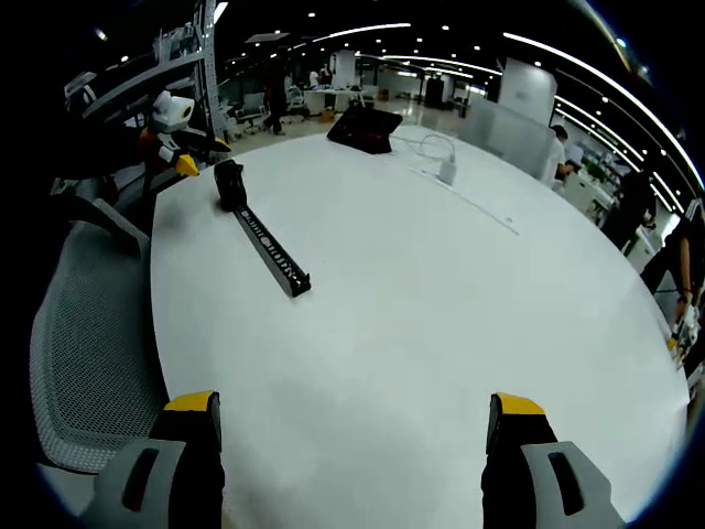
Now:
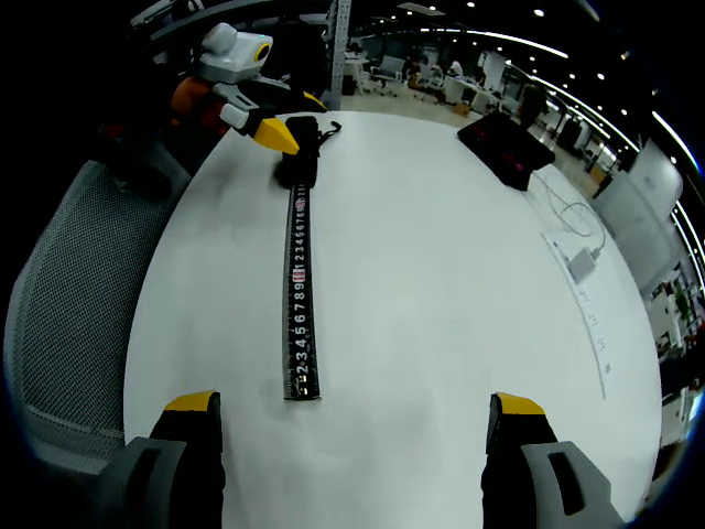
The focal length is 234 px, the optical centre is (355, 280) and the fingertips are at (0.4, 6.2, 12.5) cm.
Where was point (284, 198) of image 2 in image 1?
[231, 219]
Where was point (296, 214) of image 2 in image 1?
[249, 223]
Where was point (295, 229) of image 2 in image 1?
[256, 234]
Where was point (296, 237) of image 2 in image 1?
[261, 240]
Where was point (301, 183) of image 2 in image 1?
[238, 204]
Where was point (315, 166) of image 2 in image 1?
[243, 188]
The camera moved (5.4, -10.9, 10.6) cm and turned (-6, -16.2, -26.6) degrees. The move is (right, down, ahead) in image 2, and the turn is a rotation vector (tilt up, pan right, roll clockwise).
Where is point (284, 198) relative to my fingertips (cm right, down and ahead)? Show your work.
In image 1: (231, 219)
Lens distortion: too large to triangulate
Depth by eye ≈ 26.8 cm
Right of the camera ≈ -8.7 cm
Down from the camera ≈ -10.1 cm
Offset = (right, down, depth) − fingertips = (-8.7, -10.1, 26.8) − (0.4, 6.2, 12.5) = (-9.1, -16.3, 14.3) cm
Between the fingers? no
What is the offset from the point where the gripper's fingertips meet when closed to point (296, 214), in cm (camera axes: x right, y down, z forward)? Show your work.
In image 1: (249, 223)
Lens distortion: too large to triangulate
Depth by eye ≈ 23.7 cm
Right of the camera ≈ -6.2 cm
Down from the camera ≈ -7.1 cm
Offset = (right, down, depth) − fingertips = (-6.2, -7.1, 23.7) − (0.4, 6.2, 12.5) = (-6.6, -13.3, 11.2) cm
Between the fingers? no
